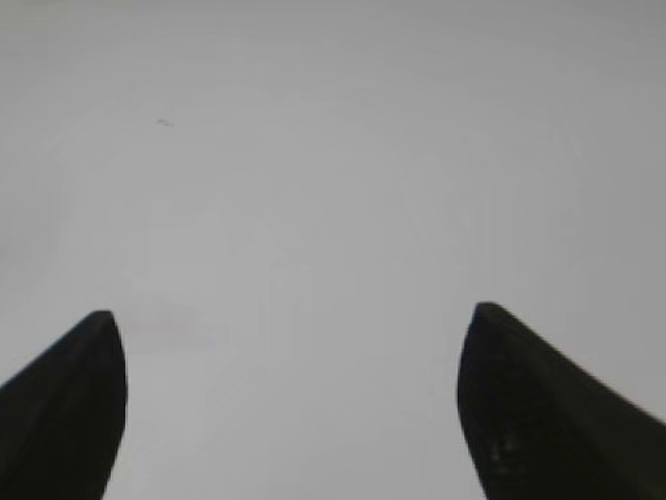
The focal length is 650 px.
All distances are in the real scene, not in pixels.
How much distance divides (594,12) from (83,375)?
0.57m

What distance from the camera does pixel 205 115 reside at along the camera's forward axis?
0.45 meters

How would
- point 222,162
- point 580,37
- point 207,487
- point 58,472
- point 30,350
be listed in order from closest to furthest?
point 58,472 → point 207,487 → point 30,350 → point 222,162 → point 580,37

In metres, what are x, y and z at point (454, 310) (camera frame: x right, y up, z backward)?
(0.069, -0.034, -0.373)

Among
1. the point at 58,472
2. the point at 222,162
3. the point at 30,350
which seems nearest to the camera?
the point at 58,472

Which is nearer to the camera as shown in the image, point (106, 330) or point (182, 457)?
point (106, 330)

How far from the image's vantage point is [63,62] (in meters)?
0.47

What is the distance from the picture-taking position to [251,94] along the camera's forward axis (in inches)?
18.36

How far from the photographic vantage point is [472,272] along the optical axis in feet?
1.28

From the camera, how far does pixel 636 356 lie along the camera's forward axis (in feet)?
1.20

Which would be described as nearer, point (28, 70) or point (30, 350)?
point (30, 350)

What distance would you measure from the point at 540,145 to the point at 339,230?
0.16 metres

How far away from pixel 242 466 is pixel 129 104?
0.27 m

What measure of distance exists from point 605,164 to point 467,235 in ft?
0.40

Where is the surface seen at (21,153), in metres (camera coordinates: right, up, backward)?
(-0.204, 0.063, -0.415)

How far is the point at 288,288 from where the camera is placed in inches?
14.61

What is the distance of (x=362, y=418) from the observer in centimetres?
33.1

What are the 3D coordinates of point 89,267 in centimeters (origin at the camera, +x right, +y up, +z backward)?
(-14.1, -1.0, -36.9)

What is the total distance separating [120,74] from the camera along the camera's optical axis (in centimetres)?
46.7

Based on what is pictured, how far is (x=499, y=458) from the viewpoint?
10.7 centimetres

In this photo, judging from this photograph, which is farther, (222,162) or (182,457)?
(222,162)

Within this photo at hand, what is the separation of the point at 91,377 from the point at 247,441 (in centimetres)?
23.1

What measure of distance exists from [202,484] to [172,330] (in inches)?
3.28
